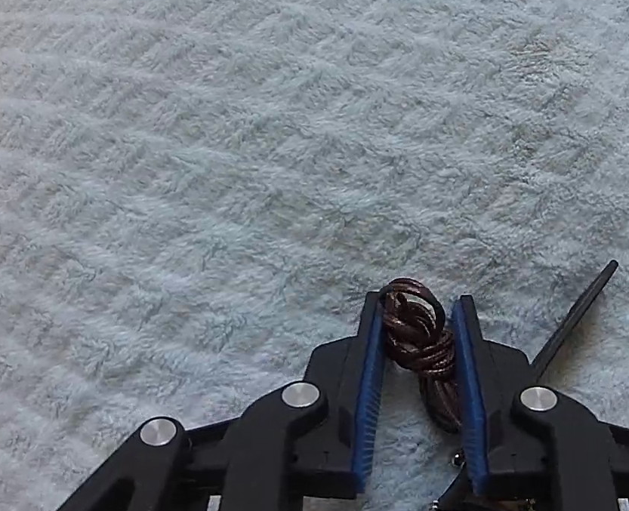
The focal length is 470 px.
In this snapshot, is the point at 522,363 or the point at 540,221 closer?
the point at 522,363

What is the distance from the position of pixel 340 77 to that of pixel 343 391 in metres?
0.092

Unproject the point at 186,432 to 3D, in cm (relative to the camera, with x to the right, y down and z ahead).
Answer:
(-2.5, 3.3, 8.0)

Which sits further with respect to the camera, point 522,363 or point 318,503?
point 318,503

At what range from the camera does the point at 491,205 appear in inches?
4.85

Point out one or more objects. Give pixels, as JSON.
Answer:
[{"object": "coiled dark brown cord bracelet", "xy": [423, 345]}]

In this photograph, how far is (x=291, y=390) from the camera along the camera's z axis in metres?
0.085

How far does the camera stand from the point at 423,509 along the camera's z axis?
0.359 feet

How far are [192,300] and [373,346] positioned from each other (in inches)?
2.02

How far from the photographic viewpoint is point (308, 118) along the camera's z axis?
13.1 cm

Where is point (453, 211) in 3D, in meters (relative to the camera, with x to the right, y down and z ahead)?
(0.038, -0.012, 0.123)

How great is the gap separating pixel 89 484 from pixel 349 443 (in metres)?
0.047

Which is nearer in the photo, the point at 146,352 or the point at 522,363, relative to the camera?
the point at 522,363

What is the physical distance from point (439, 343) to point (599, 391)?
52 mm

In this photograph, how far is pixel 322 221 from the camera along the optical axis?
0.125m

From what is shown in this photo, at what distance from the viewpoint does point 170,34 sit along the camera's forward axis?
0.139 meters

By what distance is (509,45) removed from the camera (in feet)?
0.434

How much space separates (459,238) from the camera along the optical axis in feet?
0.399
